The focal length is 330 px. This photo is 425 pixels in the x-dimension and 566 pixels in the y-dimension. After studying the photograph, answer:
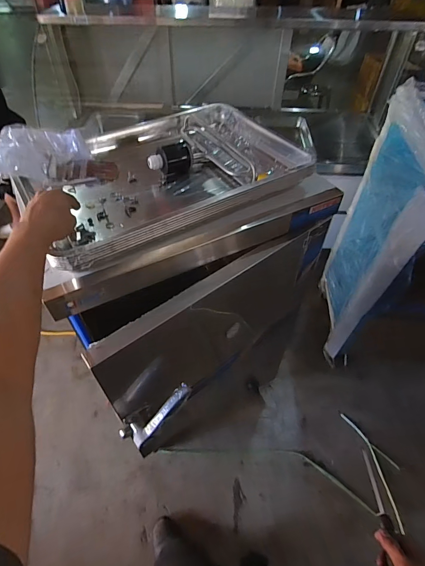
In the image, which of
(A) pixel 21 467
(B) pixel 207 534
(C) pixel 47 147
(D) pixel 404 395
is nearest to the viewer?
(A) pixel 21 467

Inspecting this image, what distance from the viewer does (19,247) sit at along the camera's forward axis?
41.4cm

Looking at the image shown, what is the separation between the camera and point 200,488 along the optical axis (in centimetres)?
136.4

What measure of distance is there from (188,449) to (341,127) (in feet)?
5.648

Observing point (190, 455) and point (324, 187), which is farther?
point (190, 455)

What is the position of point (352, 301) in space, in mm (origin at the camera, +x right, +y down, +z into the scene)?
(601, 77, 1412)

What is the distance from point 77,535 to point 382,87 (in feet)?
8.469

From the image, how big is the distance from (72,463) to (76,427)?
0.140 m

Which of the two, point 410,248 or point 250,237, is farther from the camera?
point 410,248

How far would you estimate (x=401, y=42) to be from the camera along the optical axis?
1.610 metres

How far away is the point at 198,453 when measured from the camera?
1.432 m

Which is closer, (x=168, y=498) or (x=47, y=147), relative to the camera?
(x=47, y=147)

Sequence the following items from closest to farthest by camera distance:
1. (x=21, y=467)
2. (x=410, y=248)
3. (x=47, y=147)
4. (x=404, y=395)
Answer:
(x=21, y=467) → (x=47, y=147) → (x=410, y=248) → (x=404, y=395)

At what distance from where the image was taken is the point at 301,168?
0.692 metres

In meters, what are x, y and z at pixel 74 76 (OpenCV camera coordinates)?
(-0.777, -1.167, 1.830)

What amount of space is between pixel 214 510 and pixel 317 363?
0.861 m

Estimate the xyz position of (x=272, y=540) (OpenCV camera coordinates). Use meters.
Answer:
(0.230, 0.986, 1.271)

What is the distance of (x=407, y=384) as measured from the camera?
5.533ft

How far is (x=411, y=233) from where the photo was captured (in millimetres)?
1041

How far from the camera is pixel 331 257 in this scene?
5.681 ft

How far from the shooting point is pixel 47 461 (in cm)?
143.5

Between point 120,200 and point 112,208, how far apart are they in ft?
0.108

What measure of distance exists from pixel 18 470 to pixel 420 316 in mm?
1753
